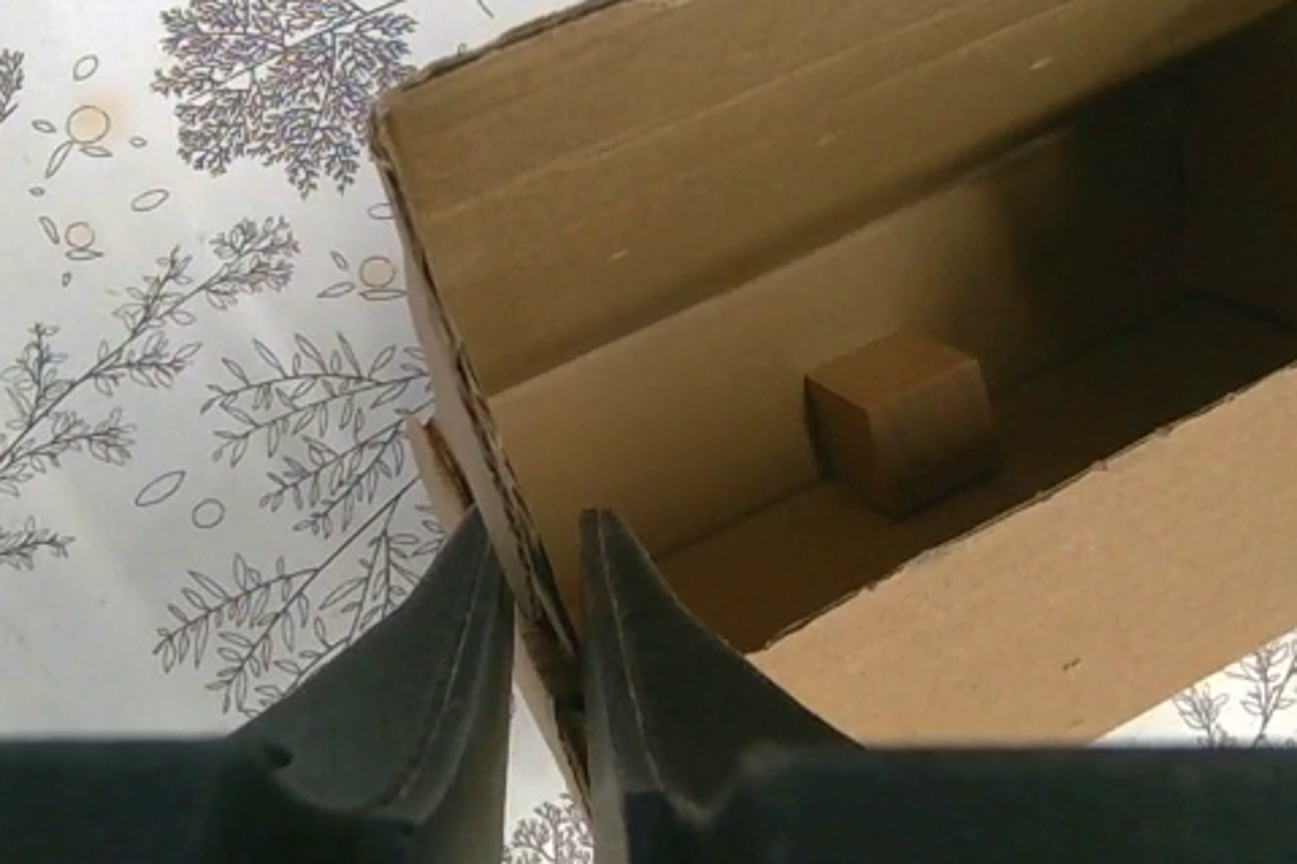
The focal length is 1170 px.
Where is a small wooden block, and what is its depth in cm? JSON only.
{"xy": [897, 399], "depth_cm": 21.8}
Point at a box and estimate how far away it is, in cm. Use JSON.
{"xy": [1070, 209], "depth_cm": 24.0}
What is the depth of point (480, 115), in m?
0.117
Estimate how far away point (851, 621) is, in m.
0.146
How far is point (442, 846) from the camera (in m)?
0.068
